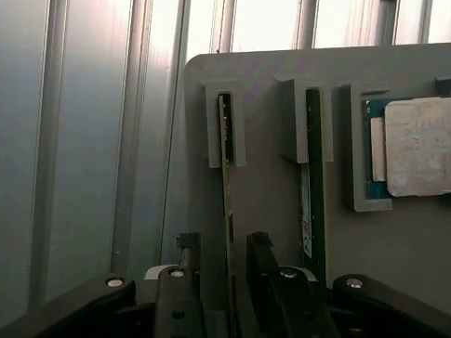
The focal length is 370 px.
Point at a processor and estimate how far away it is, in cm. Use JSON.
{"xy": [419, 145], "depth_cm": 16.0}
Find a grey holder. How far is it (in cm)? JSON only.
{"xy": [263, 201], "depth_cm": 17.3}
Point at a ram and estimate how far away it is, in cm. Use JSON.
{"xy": [225, 173], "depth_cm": 14.9}
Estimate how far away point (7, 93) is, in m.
0.175
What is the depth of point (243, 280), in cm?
17.1
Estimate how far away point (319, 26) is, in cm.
17.8
